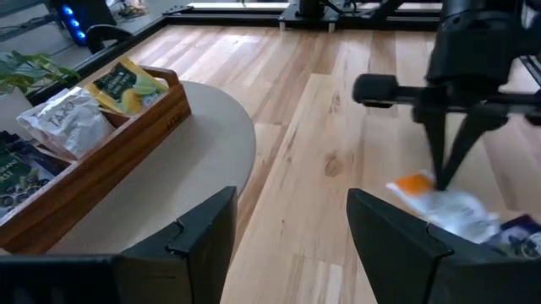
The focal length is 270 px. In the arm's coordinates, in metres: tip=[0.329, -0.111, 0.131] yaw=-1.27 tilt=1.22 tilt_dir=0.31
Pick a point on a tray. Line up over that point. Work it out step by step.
Tray: pixel (127, 144)
Where the gripper would land: below the image
Error right in the image ≈ -0.175 m
Error up in the image ≈ 0.165 m
Image right, in the arm's axes = (cos(yaw), sin(yaw)) = (cos(-1.27), sin(-1.27)) = (0.296, -0.955)
Image up, in the arm's axes = (-sin(yaw), cos(yaw)) = (0.955, 0.296)
Move = error right × image right + error up × image up = -0.175 × (0.296, -0.955) + 0.165 × (0.955, 0.296) = (0.106, 0.216) m
New position = tip + move = (0.329, -0.111) + (0.106, 0.216) = (0.435, 0.105) m
Distance to move = √(0.106² + 0.216²) = 0.241 m
Already lined up (within 0.02 m)? 0.241 ≥ 0.02, so no
